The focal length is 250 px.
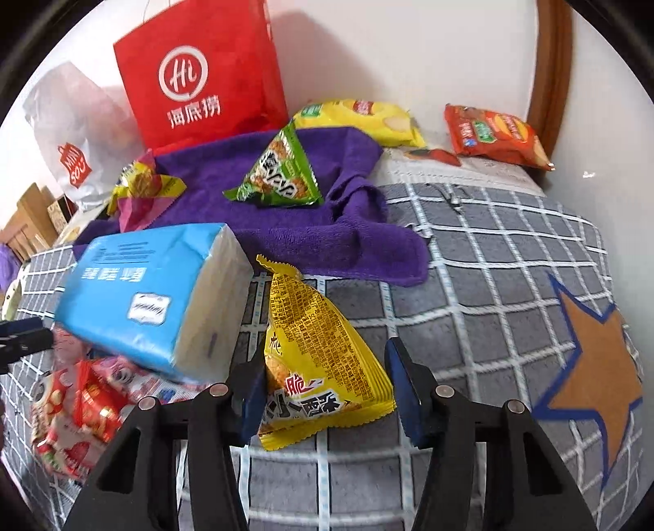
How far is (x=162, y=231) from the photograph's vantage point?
131 millimetres

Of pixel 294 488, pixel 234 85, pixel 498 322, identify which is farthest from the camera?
pixel 234 85

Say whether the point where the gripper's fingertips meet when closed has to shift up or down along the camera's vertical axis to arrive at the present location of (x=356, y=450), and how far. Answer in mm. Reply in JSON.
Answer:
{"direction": "down", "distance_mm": 52}

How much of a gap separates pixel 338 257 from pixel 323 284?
0.074 ft

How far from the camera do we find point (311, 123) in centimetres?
28.6

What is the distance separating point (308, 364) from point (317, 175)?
0.214m

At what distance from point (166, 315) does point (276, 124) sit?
0.305 meters

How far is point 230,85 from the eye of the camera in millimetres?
231

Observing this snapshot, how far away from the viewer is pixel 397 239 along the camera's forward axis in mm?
157

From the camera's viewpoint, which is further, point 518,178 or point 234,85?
point 518,178

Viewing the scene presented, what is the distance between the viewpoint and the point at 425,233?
0.617ft

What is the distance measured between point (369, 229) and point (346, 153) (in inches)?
5.80

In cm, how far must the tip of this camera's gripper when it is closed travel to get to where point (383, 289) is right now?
5.8

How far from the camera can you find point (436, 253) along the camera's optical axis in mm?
175

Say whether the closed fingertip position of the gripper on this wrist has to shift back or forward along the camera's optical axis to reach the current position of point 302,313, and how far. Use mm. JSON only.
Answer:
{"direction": "back", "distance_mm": 31}

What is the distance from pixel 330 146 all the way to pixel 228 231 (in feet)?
0.659

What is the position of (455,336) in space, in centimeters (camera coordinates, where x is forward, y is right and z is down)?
(13.7, 7.6, 3.6)

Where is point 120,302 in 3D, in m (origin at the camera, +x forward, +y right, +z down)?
(0.101, -0.115, 0.013)

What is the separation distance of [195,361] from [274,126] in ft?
1.026

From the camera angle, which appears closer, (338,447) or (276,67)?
(338,447)

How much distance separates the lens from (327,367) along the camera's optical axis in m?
0.093

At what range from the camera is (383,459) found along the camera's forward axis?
0.102m

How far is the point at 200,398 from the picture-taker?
0.221 feet

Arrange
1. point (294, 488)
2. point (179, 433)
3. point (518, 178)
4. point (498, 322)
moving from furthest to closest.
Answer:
point (518, 178), point (498, 322), point (294, 488), point (179, 433)

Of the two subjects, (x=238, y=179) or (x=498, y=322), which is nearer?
(x=498, y=322)

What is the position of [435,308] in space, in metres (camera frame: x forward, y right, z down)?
(0.151, 0.066, 0.019)

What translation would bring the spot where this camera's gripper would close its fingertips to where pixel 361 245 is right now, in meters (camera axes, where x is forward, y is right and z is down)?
(0.025, 0.017, -0.057)
